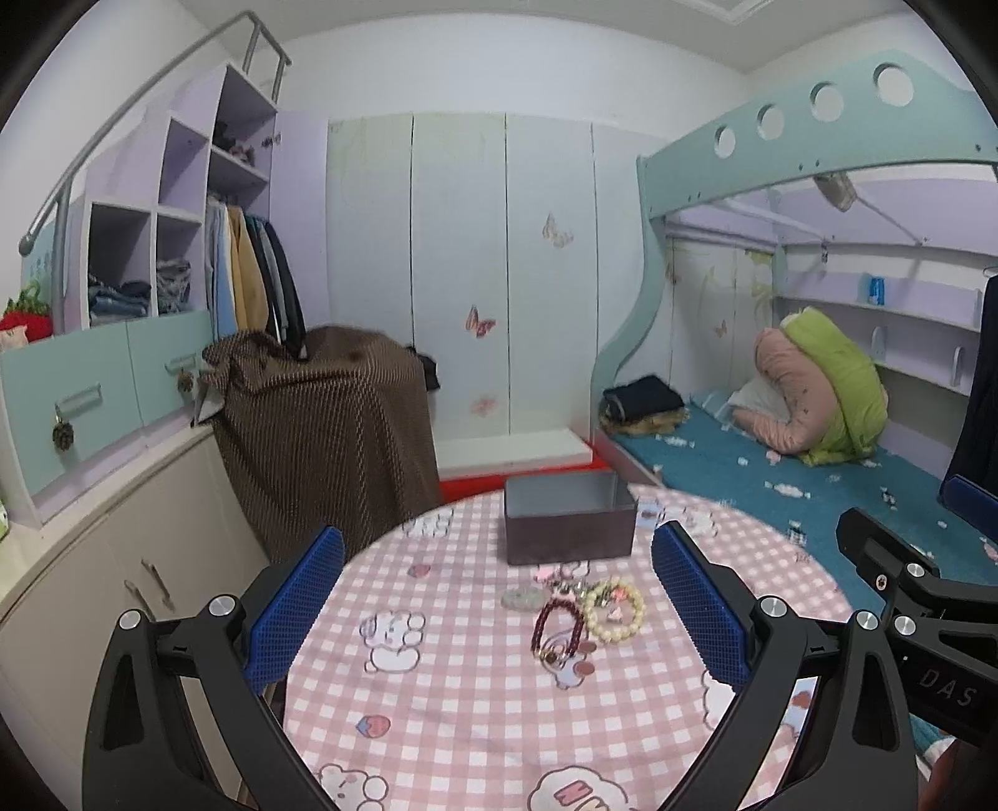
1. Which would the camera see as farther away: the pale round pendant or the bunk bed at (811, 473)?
the bunk bed
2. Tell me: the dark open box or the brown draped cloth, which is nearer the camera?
the dark open box
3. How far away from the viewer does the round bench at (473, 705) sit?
about 0.238 m
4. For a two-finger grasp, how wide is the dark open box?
about 0.144 m
